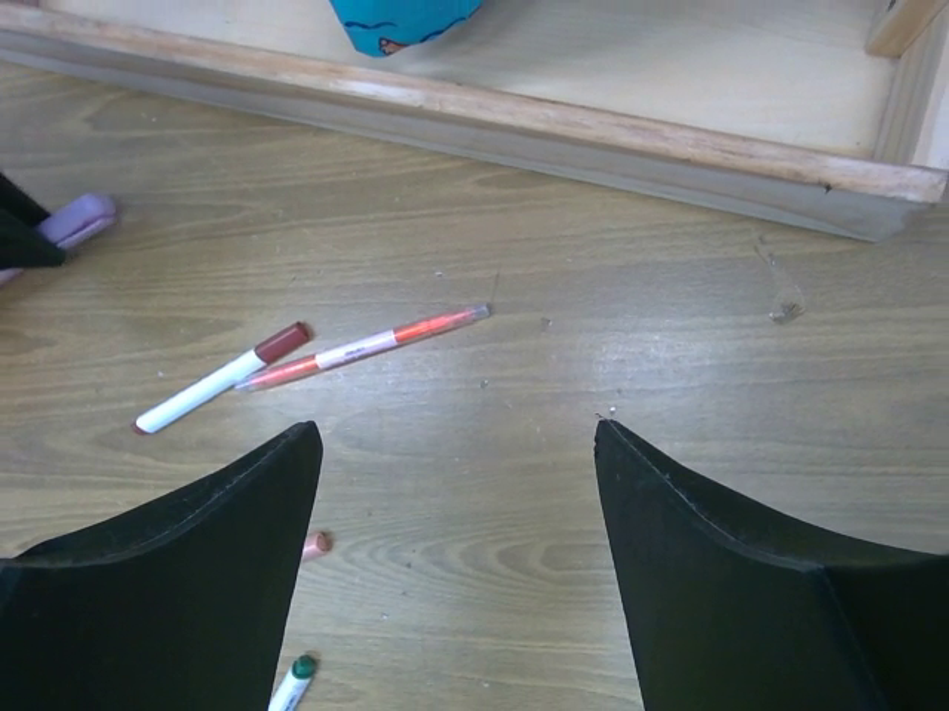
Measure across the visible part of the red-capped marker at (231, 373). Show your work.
True size: about 12.3 cm
Edges: (138, 430), (310, 327)
Size in pixels = sqrt((310 - 138)^2 + (430 - 327)^2) = 200 px
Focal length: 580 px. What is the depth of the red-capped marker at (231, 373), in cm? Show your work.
Depth = focal length * true size / size in pixels = 580 * 12.3 / 200 = 35.7 cm
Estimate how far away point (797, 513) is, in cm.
29.1
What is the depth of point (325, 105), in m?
0.323
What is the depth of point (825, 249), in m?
0.301
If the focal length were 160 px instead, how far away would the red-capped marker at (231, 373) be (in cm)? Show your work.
Depth = focal length * true size / size in pixels = 160 * 12.3 / 200 = 9.8 cm
